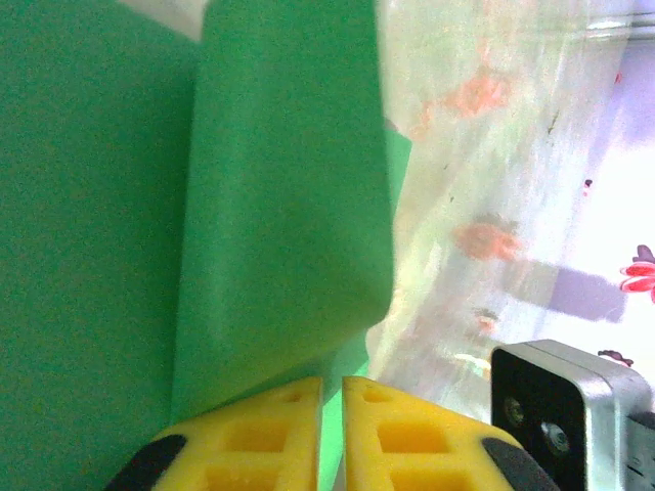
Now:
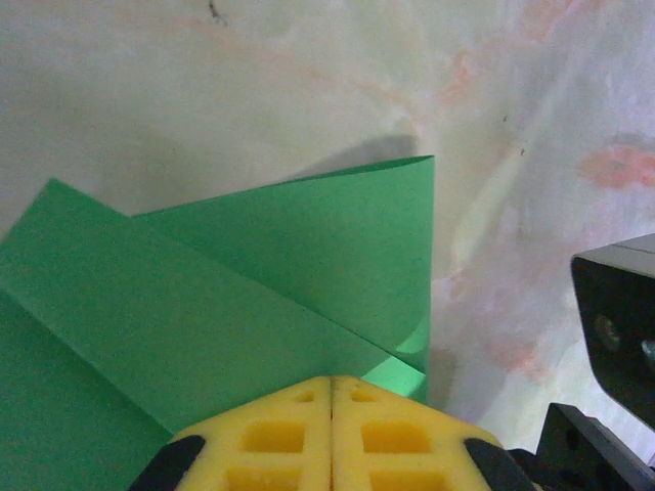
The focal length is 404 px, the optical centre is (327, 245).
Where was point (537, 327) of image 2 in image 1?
[437, 359]
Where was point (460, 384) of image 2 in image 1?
hidden
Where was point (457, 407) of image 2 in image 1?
hidden
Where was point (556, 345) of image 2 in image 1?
[446, 379]
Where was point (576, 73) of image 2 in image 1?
[491, 145]
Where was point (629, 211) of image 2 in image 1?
[505, 270]
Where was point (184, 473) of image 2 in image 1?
on the gripper
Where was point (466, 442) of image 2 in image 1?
on the gripper
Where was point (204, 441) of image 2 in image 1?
on the gripper
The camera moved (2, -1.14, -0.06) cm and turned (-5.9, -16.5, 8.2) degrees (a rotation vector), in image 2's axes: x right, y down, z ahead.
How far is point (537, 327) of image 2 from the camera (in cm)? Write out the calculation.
Same point in image 1: (437, 359)
Lens distortion: small
Without the rotation = (437, 359) rotated by (5.9, 16.5, -8.2) degrees = (587, 300)
Disparity in x = 587 - 537 = 50 px
Pixels from centre = 587 - 327 = 260 px
Depth = (focal length * move right - pixels from centre * move ahead) / disparity = (404 * 2 - 260 * (-0.06)) / 50 = (808 - (-15.6)) / 50 = 823.6 / 50 = 16.5 cm
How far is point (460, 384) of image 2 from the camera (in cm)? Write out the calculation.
Same point in image 1: hidden, so can't triangulate
Depth by eye ≈ 13.7 cm
